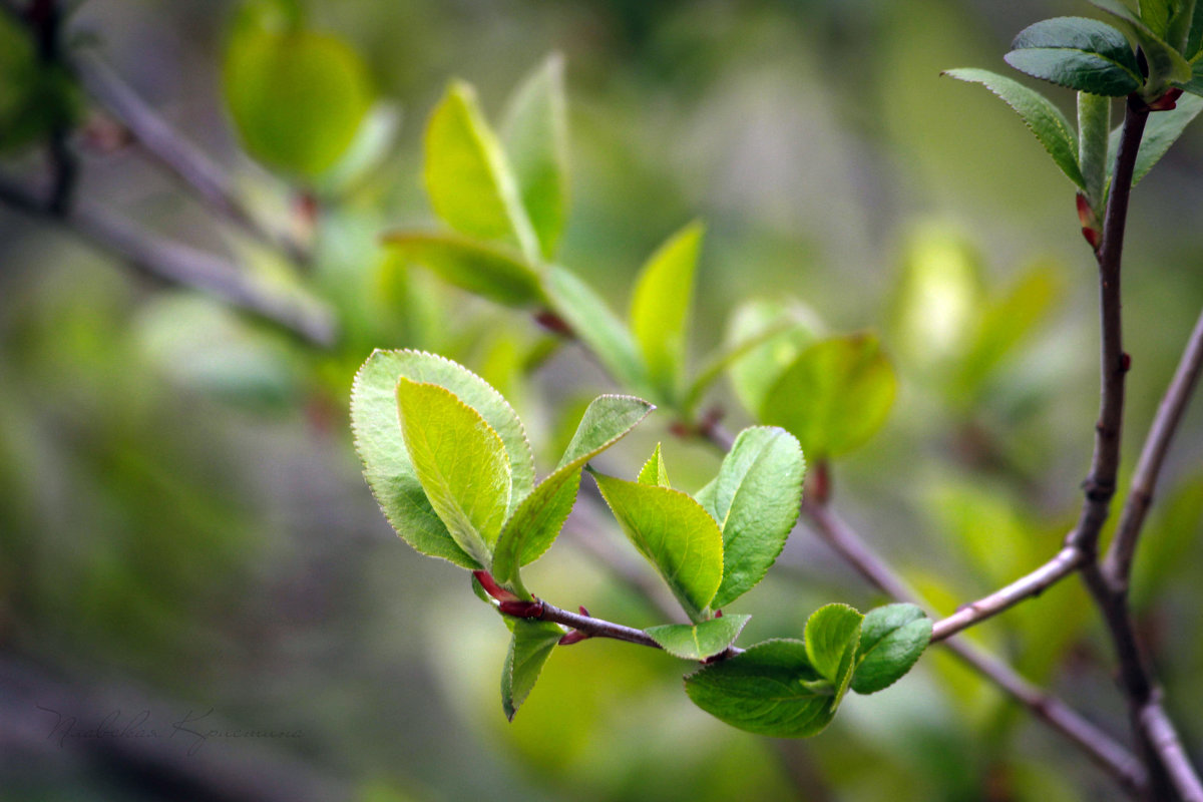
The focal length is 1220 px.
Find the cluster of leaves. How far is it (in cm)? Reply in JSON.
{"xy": [684, 538], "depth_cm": 18.6}
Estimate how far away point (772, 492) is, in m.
0.193
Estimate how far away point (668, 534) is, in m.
0.186
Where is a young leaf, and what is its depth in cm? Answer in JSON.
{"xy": [397, 459], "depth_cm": 19.3}
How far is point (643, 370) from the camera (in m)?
0.264
